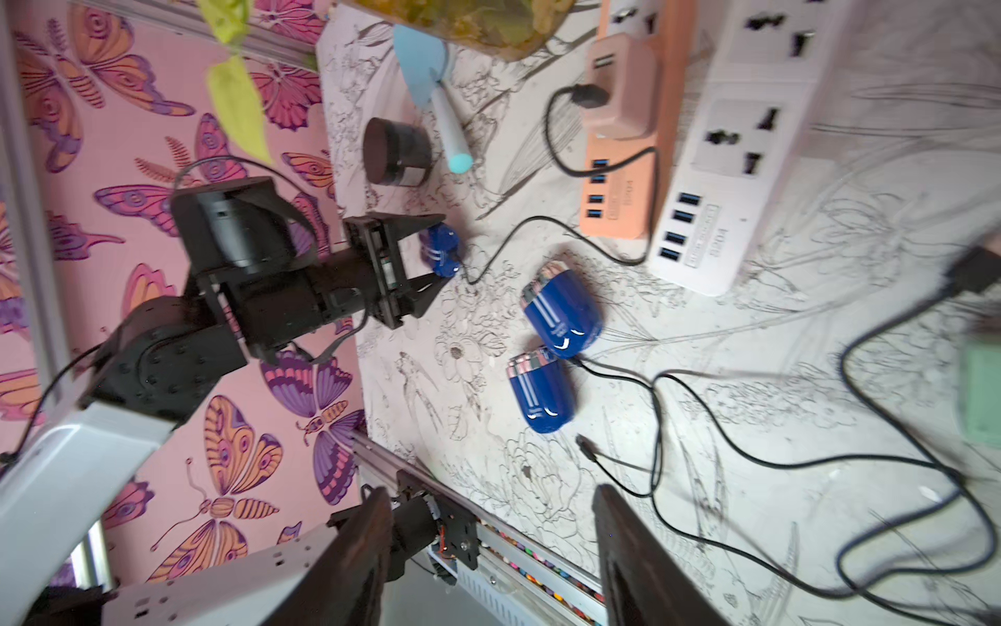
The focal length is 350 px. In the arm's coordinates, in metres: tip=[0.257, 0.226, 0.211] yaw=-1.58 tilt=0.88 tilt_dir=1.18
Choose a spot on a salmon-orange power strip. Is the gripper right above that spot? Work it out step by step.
Salmon-orange power strip: at (628, 179)
Where the gripper would land: (728, 355)
Gap right in the picture ≈ -0.058 m
Gap up in the picture ≈ 0.104 m
Picture right, in the arm's axes = (cos(yaw), sin(yaw)) = (cos(-1.58), sin(-1.58)) = (-0.009, -1.000)
Picture up, in the arm's axes = (-sin(yaw), cos(yaw)) = (1.000, -0.009)
Move = gap right * picture right + gap up * picture up = -0.058 * (-0.009, -1.000) + 0.104 * (1.000, -0.009) = (0.105, 0.057) m
Goal = tip + move = (0.257, 0.226) + (0.105, 0.057) = (0.362, 0.283) m
Distance to move = sqrt(0.105^2 + 0.057^2) = 0.119 m
Lined up (within 0.02 m)? 0.119 >= 0.02, so no
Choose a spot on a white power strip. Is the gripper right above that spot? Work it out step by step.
White power strip: at (731, 179)
Where the gripper would land: (728, 355)
Gap right in the picture ≈ 0.000 m
Gap up in the picture ≈ 0.098 m
Picture right, in the arm's axes = (cos(yaw), sin(yaw)) = (cos(-1.58), sin(-1.58)) = (-0.009, -1.000)
Picture up, in the arm's axes = (-sin(yaw), cos(yaw)) = (1.000, -0.009)
Move = gap right * picture right + gap up * picture up = 0.000 * (-0.009, -1.000) + 0.098 * (1.000, -0.009) = (0.098, -0.001) m
Goal = tip + move = (0.257, 0.226) + (0.098, -0.001) = (0.355, 0.225) m
Distance to move = sqrt(0.098^2 + (-0.001)^2) = 0.098 m
Lined up (within 0.02 m)? 0.098 >= 0.02, so no
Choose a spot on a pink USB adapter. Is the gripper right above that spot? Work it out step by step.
Pink USB adapter: at (623, 86)
Where the gripper would land: (728, 355)
Gap right in the picture ≈ -0.040 m
Gap up in the picture ≈ 0.141 m
Picture right, in the arm's axes = (cos(yaw), sin(yaw)) = (cos(-1.58), sin(-1.58)) = (-0.009, -1.000)
Picture up, in the arm's axes = (-sin(yaw), cos(yaw)) = (1.000, -0.009)
Move = gap right * picture right + gap up * picture up = -0.040 * (-0.009, -1.000) + 0.141 * (1.000, -0.009) = (0.141, 0.039) m
Goal = tip + move = (0.257, 0.226) + (0.141, 0.039) = (0.398, 0.265) m
Distance to move = sqrt(0.141^2 + 0.039^2) = 0.146 m
Lined up (within 0.02 m)? 0.146 >= 0.02, so no
